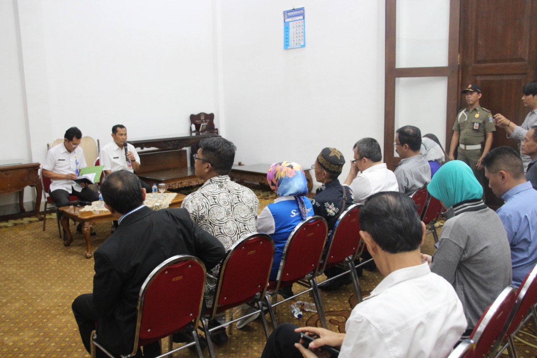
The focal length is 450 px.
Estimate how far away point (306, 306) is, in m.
3.296
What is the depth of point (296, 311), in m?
3.145
